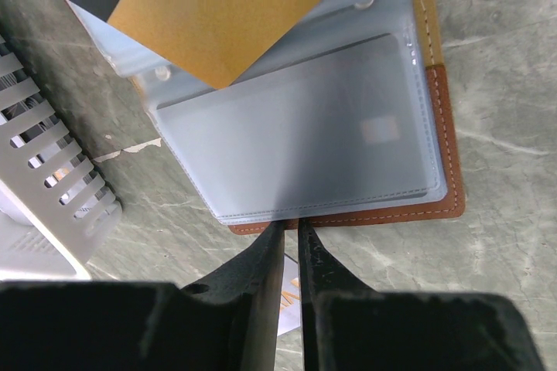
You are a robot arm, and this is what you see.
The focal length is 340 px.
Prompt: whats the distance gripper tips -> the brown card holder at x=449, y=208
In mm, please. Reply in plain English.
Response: I'd put it at 66 millimeters.

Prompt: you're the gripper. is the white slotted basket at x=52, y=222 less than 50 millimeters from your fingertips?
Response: no

